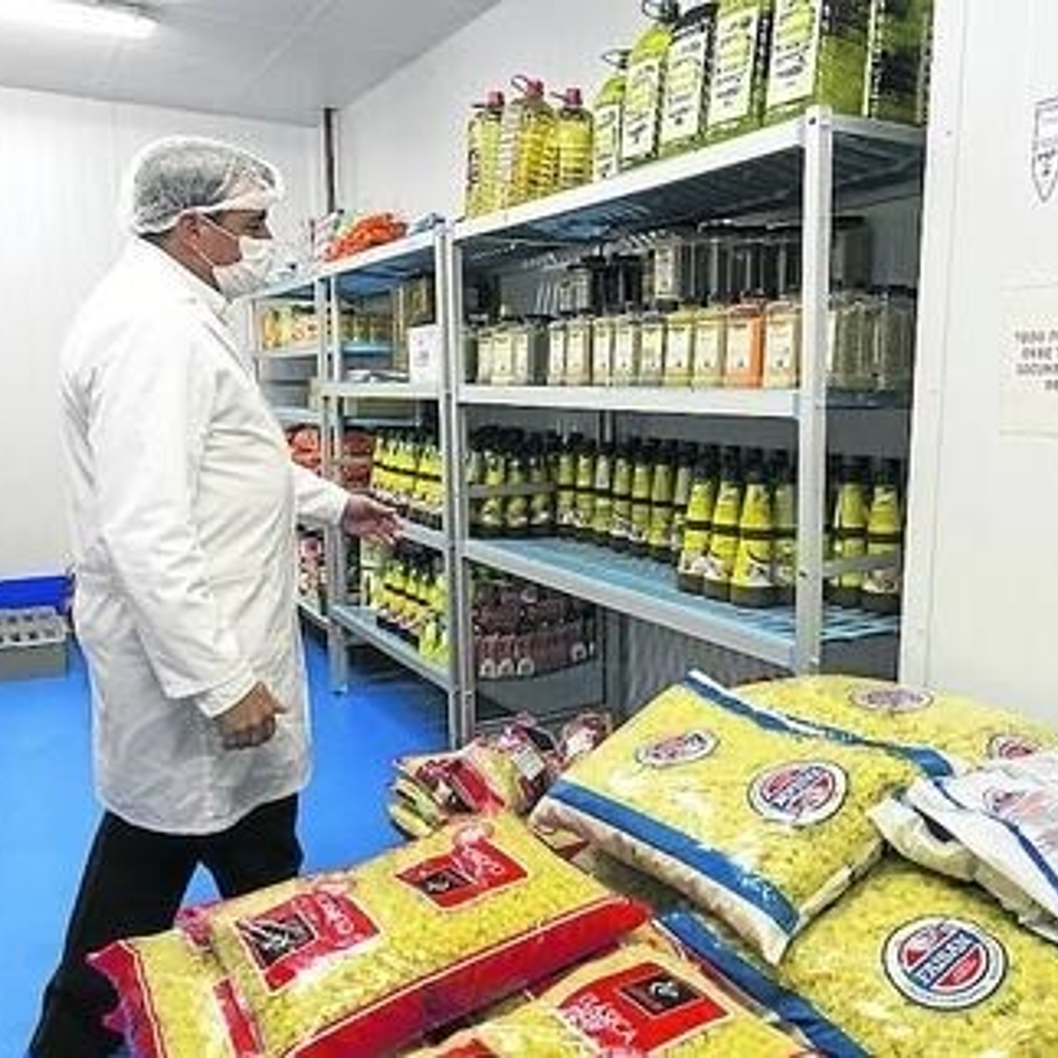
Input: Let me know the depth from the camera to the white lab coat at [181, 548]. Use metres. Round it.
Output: 1.99m.
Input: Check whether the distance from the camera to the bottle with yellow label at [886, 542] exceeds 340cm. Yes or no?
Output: No.
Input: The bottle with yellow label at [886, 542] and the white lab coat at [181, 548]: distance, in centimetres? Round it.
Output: 124cm.
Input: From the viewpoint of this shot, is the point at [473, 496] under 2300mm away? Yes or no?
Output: No.
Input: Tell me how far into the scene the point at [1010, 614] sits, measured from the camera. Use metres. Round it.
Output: 1.86m.
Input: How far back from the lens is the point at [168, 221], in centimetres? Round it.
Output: 227cm.
